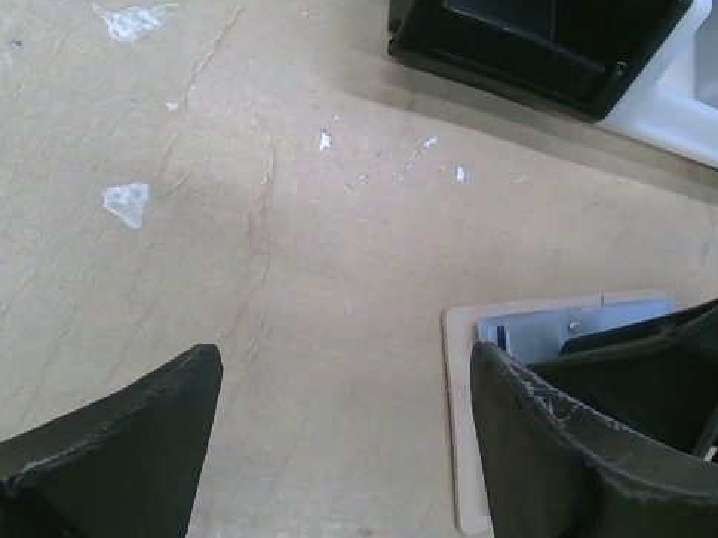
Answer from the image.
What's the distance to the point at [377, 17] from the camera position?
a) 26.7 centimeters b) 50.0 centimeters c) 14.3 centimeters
a
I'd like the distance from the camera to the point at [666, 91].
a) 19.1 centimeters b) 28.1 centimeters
b
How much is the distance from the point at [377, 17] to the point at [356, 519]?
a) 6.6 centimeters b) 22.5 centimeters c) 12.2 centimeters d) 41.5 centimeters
b
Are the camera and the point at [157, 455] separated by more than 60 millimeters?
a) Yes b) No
a
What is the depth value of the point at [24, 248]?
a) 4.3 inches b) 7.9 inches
b
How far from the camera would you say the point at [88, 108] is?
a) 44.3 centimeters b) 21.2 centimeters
b
